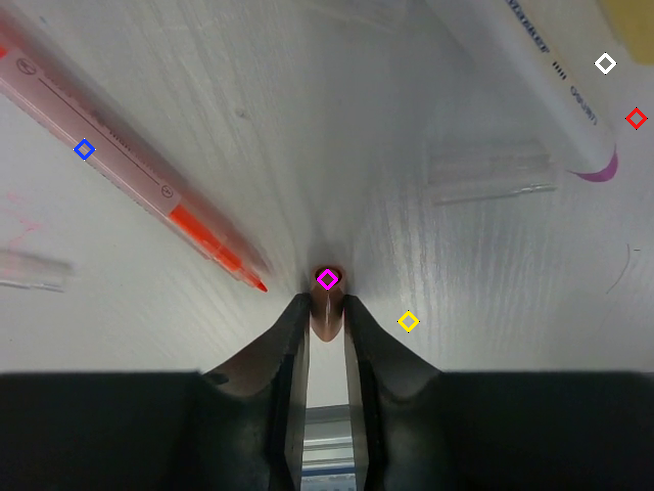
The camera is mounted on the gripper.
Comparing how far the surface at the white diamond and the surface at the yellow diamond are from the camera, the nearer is the surface at the white diamond.
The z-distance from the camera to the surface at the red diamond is 0.101 m.
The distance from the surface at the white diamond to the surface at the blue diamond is 0.127 m.
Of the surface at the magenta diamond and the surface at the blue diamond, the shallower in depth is the surface at the blue diamond.
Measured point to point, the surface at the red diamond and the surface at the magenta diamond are 0.098 m apart.
